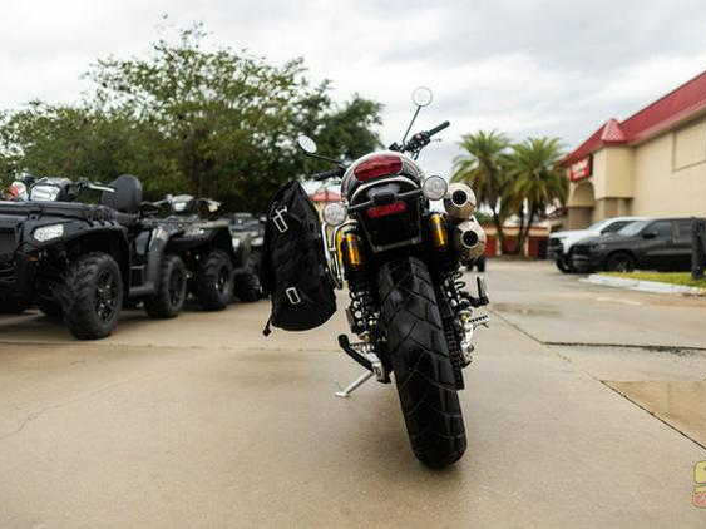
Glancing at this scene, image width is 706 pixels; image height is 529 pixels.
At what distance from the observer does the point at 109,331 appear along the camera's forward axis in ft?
20.5

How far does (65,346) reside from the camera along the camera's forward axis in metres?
5.82

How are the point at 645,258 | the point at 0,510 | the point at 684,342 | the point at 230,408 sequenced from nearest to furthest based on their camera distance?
1. the point at 0,510
2. the point at 230,408
3. the point at 684,342
4. the point at 645,258

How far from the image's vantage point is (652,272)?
16.3 meters

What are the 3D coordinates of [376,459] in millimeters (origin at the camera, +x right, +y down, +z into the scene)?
(111, 904, 2900)

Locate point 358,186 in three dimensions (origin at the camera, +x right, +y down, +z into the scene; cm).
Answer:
(3, -40, 323)

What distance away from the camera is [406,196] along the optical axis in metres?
3.01

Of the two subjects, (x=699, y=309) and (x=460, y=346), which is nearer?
(x=460, y=346)

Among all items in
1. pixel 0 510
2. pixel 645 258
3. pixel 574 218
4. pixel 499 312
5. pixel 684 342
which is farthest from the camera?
pixel 574 218

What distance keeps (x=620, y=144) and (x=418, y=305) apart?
3003 centimetres

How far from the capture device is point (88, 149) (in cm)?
2194

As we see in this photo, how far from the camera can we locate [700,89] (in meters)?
22.0

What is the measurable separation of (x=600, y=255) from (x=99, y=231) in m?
14.5

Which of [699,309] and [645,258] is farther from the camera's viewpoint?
[645,258]

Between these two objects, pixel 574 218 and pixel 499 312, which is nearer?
pixel 499 312

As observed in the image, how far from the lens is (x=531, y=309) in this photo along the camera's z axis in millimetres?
9181

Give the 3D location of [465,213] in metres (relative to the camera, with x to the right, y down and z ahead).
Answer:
(0.59, -0.27, 3.26)

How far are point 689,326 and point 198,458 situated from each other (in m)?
6.31

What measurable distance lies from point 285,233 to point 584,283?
43.6 feet

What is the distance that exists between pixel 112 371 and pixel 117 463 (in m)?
2.04

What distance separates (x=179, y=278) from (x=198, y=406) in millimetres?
4618

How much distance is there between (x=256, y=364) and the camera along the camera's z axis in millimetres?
5098

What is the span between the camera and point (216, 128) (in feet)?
70.0
